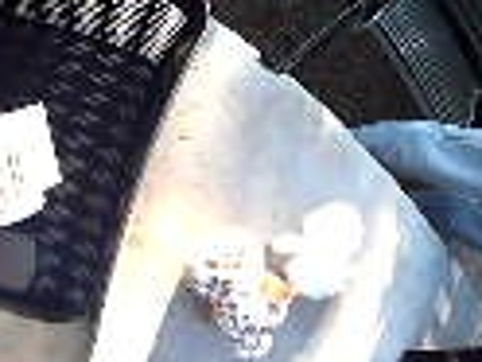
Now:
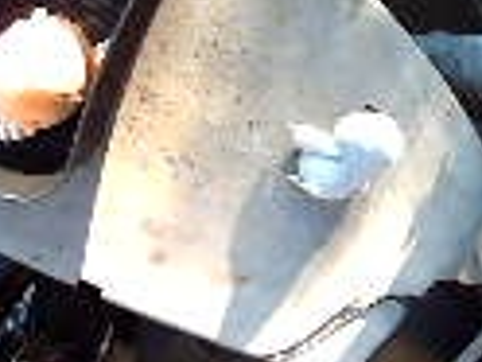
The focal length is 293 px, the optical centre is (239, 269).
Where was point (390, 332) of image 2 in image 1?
out of view
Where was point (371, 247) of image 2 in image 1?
[346, 339]
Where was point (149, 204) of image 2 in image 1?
[146, 345]
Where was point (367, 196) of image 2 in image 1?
[336, 297]
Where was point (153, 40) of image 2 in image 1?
[136, 183]
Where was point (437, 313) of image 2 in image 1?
out of view
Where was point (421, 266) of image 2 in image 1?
[391, 342]
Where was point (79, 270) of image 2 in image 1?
out of view
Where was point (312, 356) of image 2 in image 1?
out of view
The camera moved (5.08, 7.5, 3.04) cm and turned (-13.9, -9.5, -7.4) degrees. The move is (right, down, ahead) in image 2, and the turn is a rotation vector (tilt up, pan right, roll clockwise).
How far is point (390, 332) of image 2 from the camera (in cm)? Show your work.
Match in image 1: out of view, so can't triangulate
Estimated depth ≈ 59.3 cm
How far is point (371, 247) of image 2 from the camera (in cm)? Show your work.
Match in image 1: (346, 339)
Lens distortion: too large to triangulate
Estimated depth ≈ 47.5 cm
